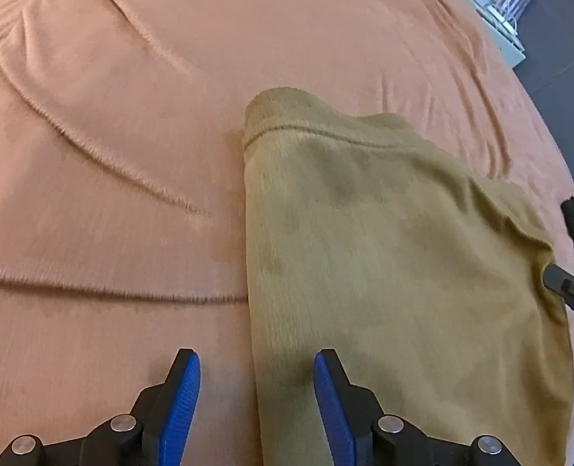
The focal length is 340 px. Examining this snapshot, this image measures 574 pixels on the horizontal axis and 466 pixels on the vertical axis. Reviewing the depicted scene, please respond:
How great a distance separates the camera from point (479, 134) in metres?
0.32

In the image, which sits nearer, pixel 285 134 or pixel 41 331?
pixel 41 331

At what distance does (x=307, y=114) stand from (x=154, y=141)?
0.07 meters

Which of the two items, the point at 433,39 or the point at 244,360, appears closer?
the point at 244,360

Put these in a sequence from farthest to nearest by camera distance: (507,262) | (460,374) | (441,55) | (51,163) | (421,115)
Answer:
(441,55) > (421,115) > (507,262) > (460,374) > (51,163)

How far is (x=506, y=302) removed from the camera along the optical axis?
182mm

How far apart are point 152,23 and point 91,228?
0.15 m

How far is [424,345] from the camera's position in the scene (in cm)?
14.7

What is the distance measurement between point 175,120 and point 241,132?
3.5 centimetres

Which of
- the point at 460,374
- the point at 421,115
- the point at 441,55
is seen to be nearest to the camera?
the point at 460,374

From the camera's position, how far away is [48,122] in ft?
0.43

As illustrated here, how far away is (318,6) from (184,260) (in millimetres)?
278

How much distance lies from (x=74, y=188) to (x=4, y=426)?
101mm

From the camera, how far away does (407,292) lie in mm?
153

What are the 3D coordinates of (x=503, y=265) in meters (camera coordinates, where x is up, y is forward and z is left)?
(-0.017, 0.192, -0.142)

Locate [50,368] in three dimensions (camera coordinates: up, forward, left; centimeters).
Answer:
(-4.8, 9.6, 8.5)

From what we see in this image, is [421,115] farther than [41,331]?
Yes

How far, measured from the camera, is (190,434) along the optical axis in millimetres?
109

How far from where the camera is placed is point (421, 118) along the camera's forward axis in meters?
0.27

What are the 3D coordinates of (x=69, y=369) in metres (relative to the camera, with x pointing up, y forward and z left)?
(-0.048, 0.099, 0.078)

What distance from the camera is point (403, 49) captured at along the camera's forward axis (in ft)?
1.03

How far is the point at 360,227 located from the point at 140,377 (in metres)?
0.11

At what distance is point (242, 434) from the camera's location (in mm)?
117
